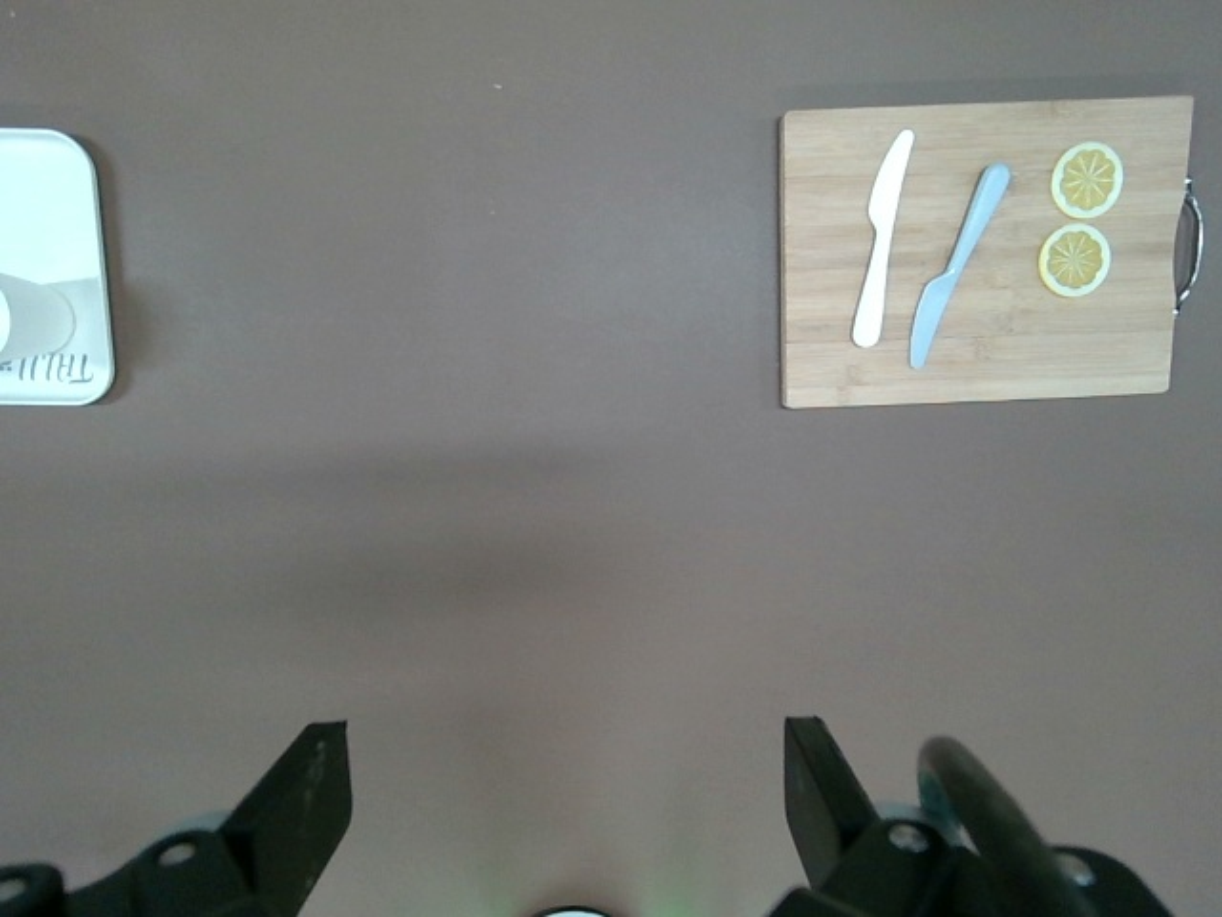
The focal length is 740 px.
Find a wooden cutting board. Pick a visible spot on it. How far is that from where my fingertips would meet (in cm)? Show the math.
Where the fingertips would meet: pixel (566, 730), depth ≈ 16.4 cm
Wooden cutting board: pixel (1012, 339), depth ≈ 62.1 cm
Ahead = object depth - fingertip depth = 62.1 - 16.4 = 45.7 cm
Right of the fingertips ≈ 34.7 cm
Down from the fingertips ≈ -16.3 cm
Total distance = sqrt(ahead^2 + right^2 + down^2) = sqrt(45.7^2 + 34.7^2 + (-16.3)^2) = 59.7 cm
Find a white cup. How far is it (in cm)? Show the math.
Location: (35, 314)
Opposite edges: (38, 285), (38, 354)
Size in the image = 354 - 285 = 69 px
Actual size ≈ 5.7 cm
Depth = focal length * actual size / size in the image = 740 * 5.7 / 69 = 61.1 cm
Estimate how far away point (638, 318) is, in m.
0.62
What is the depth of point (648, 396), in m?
0.64
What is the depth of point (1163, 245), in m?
0.61
